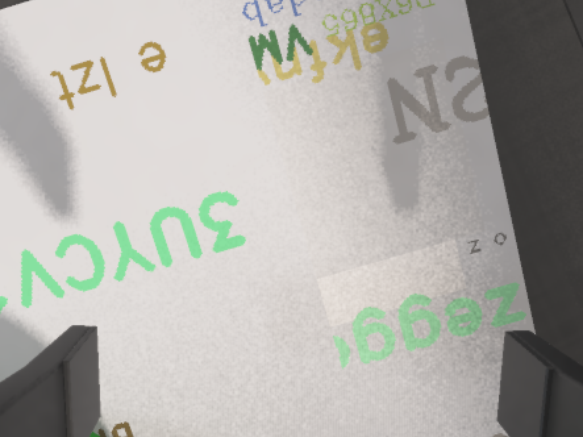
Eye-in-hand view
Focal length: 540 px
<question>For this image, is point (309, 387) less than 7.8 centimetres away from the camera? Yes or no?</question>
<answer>no</answer>
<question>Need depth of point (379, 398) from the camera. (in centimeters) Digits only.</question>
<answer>18.7</answer>
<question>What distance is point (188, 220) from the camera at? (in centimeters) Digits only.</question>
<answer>17.0</answer>
